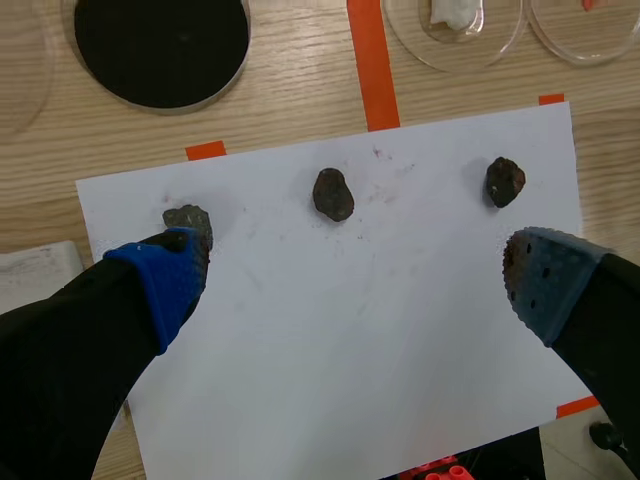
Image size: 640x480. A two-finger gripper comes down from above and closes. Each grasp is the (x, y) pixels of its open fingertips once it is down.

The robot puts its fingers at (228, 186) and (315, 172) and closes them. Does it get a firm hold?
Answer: No

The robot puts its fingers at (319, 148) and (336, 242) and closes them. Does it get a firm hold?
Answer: Yes

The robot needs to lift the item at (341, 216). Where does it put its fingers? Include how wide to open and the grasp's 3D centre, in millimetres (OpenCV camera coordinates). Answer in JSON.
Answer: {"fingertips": [[295, 210], [361, 183]], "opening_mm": 41, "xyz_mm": [3, -28, 221]}

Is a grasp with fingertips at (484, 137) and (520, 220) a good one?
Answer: Yes

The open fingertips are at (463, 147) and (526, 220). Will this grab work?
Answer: Yes

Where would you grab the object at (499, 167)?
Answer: [[474, 206], [518, 161]]

